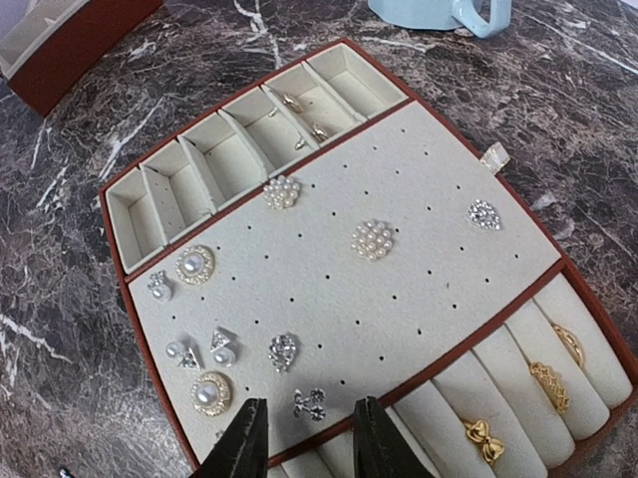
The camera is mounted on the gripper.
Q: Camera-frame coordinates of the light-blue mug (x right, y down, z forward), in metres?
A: (0.062, -0.141, 0.176)
